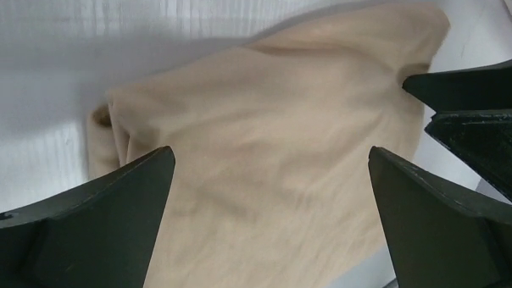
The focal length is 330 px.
Operator: Report fingertip-to-cloth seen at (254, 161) range. Write numbers in words.
Robot: fifty-eight millimetres
